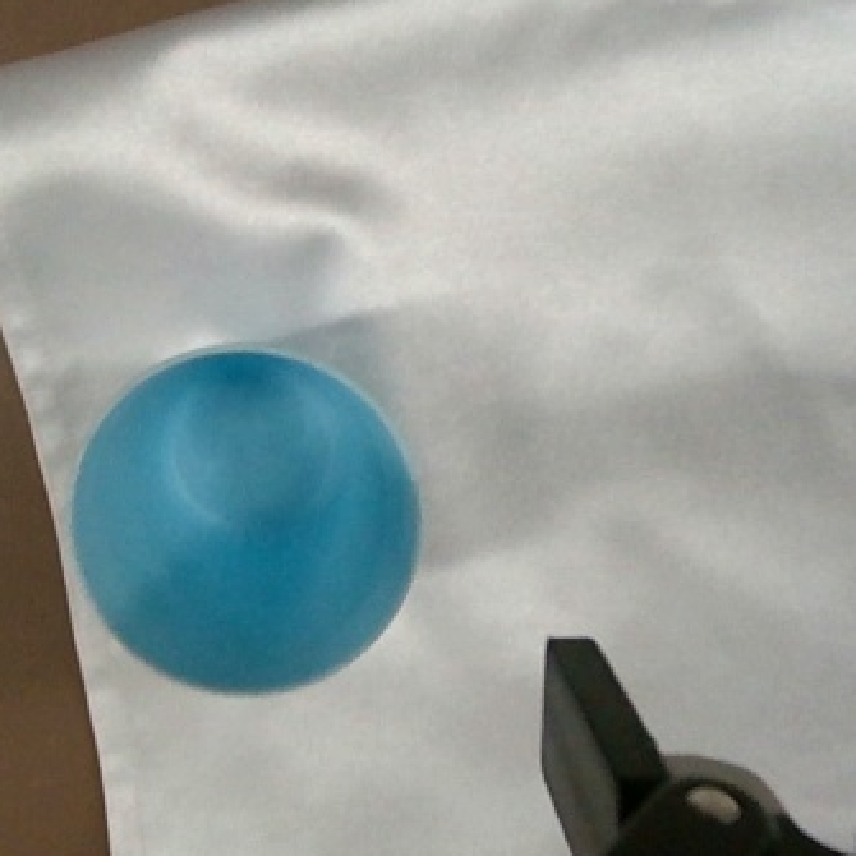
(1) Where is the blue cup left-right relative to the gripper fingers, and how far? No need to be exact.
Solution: left: 0.01 m
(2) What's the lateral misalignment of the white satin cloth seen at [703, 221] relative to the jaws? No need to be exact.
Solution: right: 0.12 m
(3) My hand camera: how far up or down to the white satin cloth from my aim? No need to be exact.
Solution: up: 0.08 m
